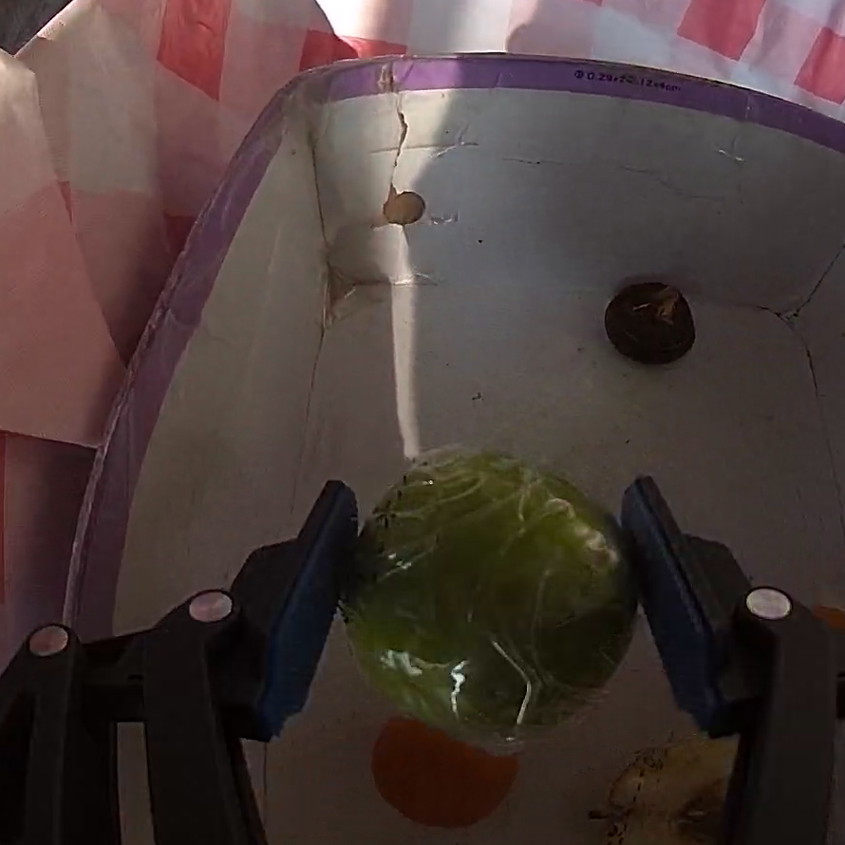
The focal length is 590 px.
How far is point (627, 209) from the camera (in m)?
0.242
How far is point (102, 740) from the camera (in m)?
0.056
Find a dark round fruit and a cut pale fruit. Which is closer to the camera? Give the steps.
Dark round fruit: pixel (649, 323), depth ≈ 25.1 cm
Cut pale fruit: pixel (666, 798), depth ≈ 13.8 cm
Depths: 13.8 < 25.1
Answer: cut pale fruit
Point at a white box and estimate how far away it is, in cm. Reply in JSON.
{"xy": [591, 161], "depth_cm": 22.4}
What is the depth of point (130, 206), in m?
0.139
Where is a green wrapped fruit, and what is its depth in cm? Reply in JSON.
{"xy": [491, 598], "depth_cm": 8.9}
